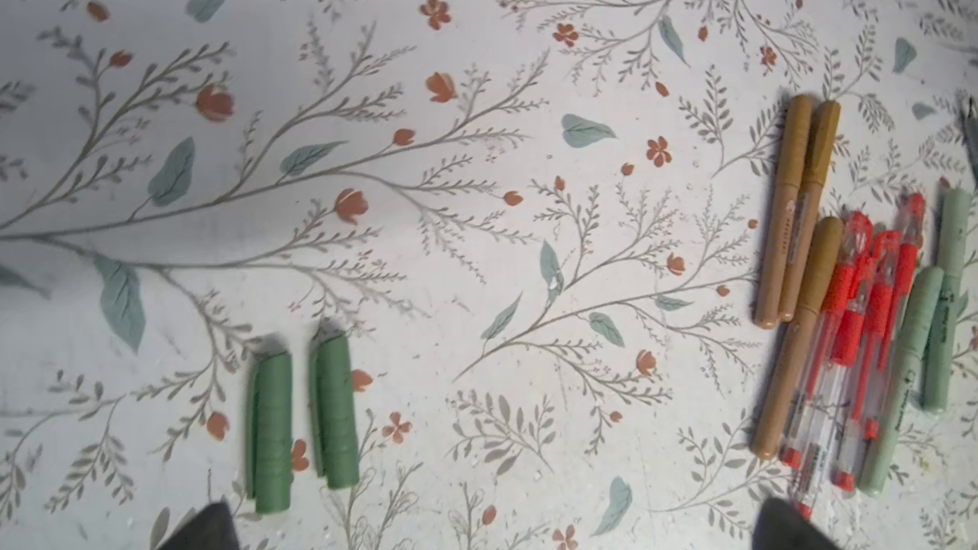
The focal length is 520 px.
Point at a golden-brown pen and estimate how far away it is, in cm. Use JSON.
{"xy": [798, 116], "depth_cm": 31.1}
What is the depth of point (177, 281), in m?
0.22
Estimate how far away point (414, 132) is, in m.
0.26
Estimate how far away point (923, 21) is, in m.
0.37
